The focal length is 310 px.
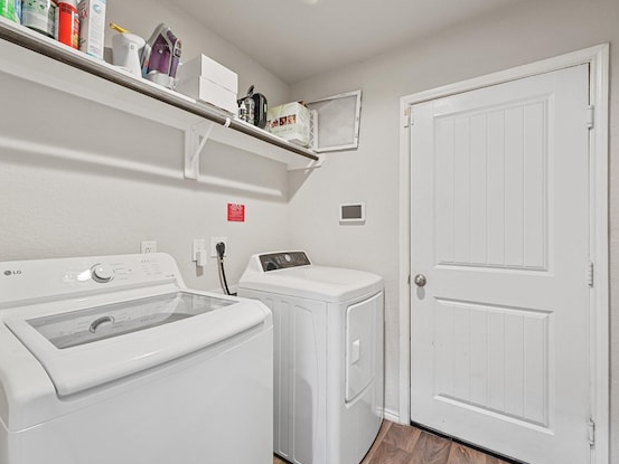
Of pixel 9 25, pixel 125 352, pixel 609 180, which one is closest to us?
pixel 125 352

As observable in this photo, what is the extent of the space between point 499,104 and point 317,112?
1.18 meters

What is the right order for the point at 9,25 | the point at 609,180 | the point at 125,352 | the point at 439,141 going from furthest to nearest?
1. the point at 439,141
2. the point at 609,180
3. the point at 9,25
4. the point at 125,352

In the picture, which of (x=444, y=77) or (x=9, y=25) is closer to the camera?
(x=9, y=25)

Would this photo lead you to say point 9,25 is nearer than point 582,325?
Yes

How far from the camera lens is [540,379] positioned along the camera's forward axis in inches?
65.2

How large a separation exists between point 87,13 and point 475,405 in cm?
261

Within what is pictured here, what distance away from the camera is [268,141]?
188 cm

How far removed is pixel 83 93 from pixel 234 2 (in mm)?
942

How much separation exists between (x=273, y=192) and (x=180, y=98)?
3.59 ft

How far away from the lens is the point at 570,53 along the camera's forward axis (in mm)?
1589

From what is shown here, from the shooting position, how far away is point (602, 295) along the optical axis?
4.93ft

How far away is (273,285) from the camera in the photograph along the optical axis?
1614 mm

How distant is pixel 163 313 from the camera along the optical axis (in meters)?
1.03

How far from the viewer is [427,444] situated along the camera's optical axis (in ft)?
5.95

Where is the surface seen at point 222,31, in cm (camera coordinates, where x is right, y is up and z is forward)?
(-54, 124, 187)

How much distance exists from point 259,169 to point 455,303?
1537 millimetres

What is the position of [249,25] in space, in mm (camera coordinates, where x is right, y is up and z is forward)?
(-365, 1239, 1819)

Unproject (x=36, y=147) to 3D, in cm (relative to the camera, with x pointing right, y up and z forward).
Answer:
(-104, 32, 112)

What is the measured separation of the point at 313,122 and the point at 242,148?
64cm

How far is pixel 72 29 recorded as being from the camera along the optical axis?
104 cm

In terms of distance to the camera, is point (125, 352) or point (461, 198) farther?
point (461, 198)

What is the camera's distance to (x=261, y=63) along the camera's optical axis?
2223mm
